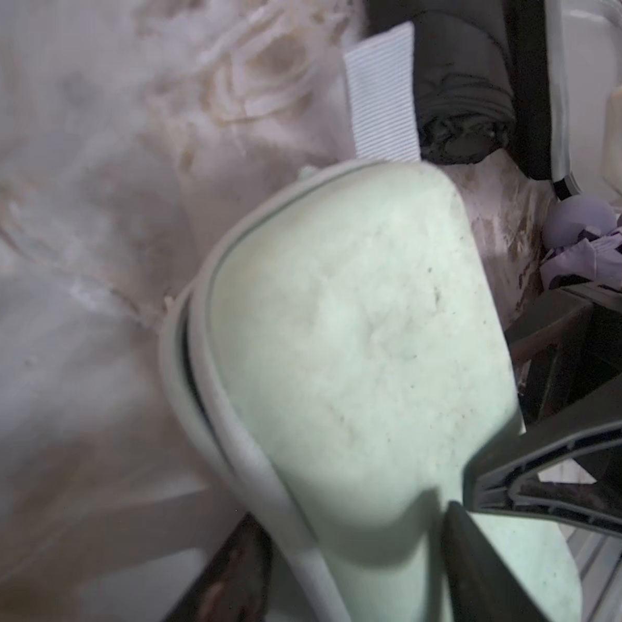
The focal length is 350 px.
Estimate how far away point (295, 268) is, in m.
0.065
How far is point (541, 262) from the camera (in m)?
0.233
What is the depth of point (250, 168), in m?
0.104
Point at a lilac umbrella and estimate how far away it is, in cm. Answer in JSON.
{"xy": [580, 242], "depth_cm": 19.9}
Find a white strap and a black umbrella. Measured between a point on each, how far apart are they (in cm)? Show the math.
White strap: pixel (381, 97), depth ≈ 12.1 cm
Black umbrella: pixel (462, 81), depth ≈ 12.6 cm
Offset in the image plane ≈ 3.1 cm
Depth offset = 12.6 − 12.1 = 0.5 cm
Straight-line distance = √(offset in the image plane² + depth offset²) = √(3.1² + 0.5²) = 3.1 cm
